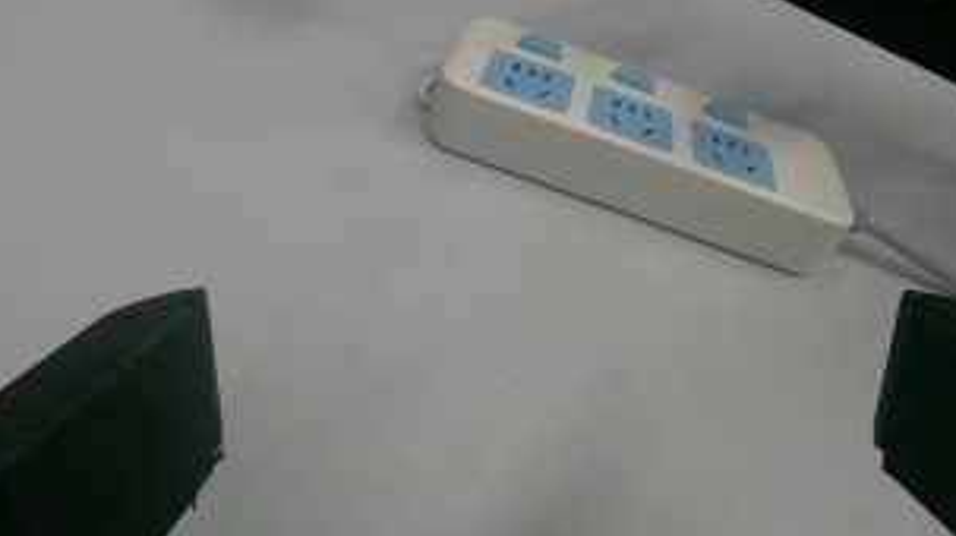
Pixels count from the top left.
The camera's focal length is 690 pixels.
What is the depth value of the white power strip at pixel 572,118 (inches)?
10.0

